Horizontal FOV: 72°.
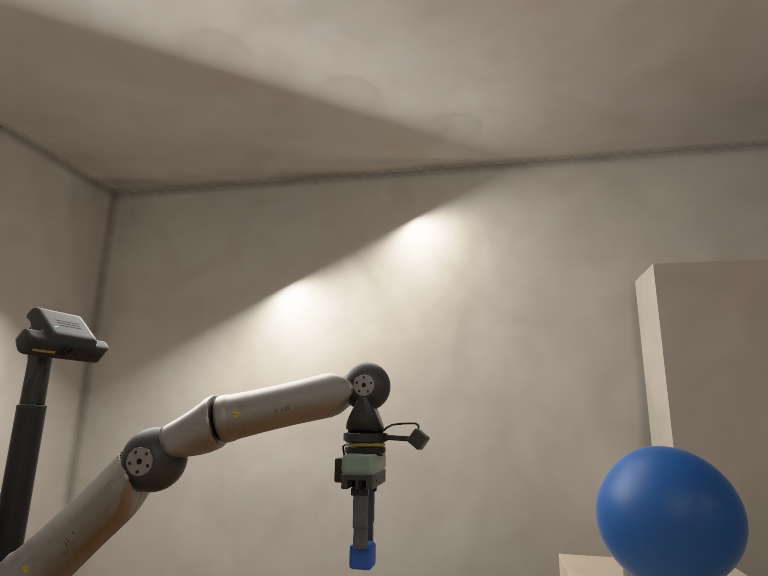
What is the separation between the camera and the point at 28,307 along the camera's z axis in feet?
7.939

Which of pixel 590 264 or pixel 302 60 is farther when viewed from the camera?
pixel 590 264

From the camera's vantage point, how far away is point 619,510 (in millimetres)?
1266

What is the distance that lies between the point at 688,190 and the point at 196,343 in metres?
2.455

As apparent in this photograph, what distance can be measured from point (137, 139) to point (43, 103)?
37.8 cm

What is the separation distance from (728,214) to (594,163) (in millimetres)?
609

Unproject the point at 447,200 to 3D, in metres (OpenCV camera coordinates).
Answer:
(0.313, -0.431, 2.586)

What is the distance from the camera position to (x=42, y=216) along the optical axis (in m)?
2.512

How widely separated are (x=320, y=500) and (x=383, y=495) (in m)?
0.290

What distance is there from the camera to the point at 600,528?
4.402 ft

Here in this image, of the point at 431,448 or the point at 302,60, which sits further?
the point at 431,448

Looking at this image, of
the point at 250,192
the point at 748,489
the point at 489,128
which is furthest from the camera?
the point at 250,192

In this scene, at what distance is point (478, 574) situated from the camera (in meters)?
2.161

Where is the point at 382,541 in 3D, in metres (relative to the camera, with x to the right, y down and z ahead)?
(-0.006, 1.094, 2.265)

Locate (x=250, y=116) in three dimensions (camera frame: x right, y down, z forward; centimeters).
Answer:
(-56.1, -72.1, 220.6)

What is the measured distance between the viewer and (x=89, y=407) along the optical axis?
2.704 metres

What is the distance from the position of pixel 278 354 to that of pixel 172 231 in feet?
3.103

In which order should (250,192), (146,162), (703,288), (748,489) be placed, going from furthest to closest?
(250,192) → (146,162) → (703,288) → (748,489)

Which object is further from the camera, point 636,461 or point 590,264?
point 590,264

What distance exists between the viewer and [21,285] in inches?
93.99

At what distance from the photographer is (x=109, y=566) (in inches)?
97.63

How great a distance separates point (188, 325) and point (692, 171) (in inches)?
99.79

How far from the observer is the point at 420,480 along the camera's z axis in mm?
2295
